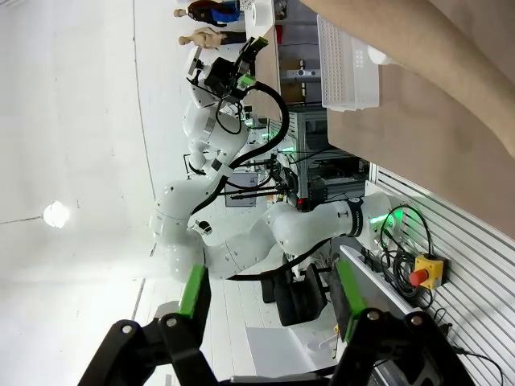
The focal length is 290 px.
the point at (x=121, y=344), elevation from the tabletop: 45.2 cm
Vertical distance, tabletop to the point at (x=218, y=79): 38.6 cm
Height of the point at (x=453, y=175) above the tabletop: 0.0 cm
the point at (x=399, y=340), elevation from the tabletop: 35.7 cm
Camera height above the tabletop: 41.2 cm
